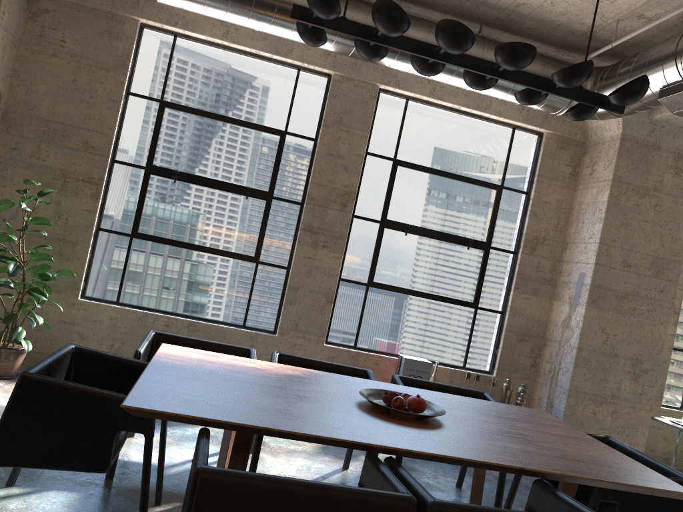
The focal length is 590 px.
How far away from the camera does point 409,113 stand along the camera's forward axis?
5.80 meters

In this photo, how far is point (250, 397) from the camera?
257 centimetres

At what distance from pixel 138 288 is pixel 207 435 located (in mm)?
3554

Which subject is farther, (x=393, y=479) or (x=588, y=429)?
(x=588, y=429)

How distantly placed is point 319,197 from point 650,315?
334 cm

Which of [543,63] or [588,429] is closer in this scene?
[543,63]

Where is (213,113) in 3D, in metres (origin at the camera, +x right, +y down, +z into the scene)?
(-1.18, -1.31, 5.45)

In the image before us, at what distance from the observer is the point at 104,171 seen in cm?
523

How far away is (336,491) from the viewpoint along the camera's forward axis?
180cm

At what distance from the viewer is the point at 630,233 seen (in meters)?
5.56

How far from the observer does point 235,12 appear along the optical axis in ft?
15.7

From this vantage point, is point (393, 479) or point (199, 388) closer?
point (393, 479)

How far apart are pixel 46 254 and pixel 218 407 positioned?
3.05 meters

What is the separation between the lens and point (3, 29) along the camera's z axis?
4.75 m

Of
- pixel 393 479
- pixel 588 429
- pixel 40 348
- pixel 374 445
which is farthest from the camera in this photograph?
pixel 588 429

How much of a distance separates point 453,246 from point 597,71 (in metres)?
2.04

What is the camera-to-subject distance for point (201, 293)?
548cm

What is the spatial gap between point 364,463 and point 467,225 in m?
3.95

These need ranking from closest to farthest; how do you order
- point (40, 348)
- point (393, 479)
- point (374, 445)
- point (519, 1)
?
point (393, 479) < point (374, 445) < point (519, 1) < point (40, 348)

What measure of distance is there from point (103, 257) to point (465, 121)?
369cm

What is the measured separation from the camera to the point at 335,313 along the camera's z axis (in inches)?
225

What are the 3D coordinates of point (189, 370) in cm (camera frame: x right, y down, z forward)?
(-73, 55, 283)

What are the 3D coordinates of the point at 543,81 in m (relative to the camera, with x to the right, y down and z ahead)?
(1.04, -0.90, 3.05)
